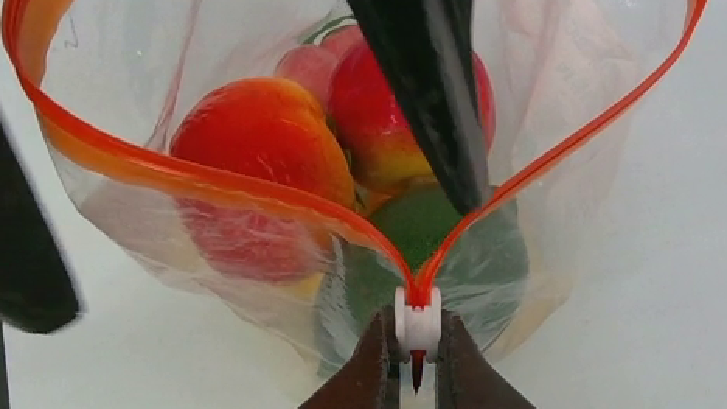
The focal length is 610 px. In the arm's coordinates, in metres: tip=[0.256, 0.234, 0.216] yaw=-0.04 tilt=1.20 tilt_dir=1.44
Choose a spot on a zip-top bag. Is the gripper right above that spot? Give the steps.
Zip-top bag: at (575, 64)
Where the gripper would land: (421, 323)
Error right in the image ~ 0.155 m
Error up in the image ~ 0.227 m
Image right, in the arm's axes = (cos(yaw), sin(yaw)) = (cos(-0.04), sin(-0.04)) = (0.999, -0.040)
Image up, in the arm's axes = (-sin(yaw), cos(yaw)) = (0.040, 0.999)
Move = error right * image right + error up * image up = 0.155 * (0.999, -0.040) + 0.227 * (0.040, 0.999) = (0.164, 0.221) m
New position = tip + move = (0.256, 0.234) + (0.164, 0.221) = (0.420, 0.455) m
Length of the move = sqrt(0.164**2 + 0.221**2) = 0.275 m
Lined up (within 0.02 m)? 0.275 >= 0.02, so no
